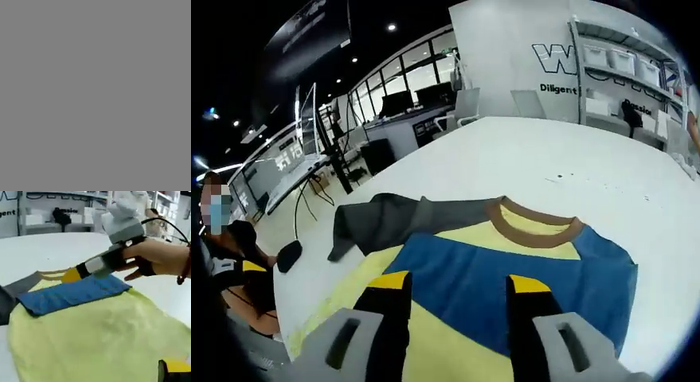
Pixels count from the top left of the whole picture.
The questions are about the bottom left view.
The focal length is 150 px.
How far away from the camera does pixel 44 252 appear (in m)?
0.658

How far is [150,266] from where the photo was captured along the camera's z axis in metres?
0.256

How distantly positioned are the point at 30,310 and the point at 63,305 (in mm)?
73

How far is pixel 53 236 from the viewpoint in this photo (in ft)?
3.273

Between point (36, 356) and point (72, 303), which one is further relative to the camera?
point (72, 303)

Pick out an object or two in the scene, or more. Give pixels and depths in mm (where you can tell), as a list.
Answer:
- garment [75, 293]: 371 mm
- yellow template [97, 360]: 220 mm
- bead bracelet [189, 262]

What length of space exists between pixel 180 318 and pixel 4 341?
1.360ft

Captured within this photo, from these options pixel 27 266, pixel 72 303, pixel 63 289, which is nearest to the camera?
pixel 72 303

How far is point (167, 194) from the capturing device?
389.9 centimetres

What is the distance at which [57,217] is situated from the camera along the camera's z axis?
7.270 feet

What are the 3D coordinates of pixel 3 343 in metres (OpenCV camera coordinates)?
(-0.157, 0.098, 0.209)

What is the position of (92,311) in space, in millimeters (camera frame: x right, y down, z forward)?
(-7, 55, 328)

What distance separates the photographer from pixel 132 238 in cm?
25.6

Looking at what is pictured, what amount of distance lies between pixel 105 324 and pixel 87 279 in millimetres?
184

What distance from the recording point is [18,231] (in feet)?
7.508

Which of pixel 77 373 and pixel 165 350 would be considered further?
pixel 165 350

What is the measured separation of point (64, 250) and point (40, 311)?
1.594 feet

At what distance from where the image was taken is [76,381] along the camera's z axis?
18.1cm
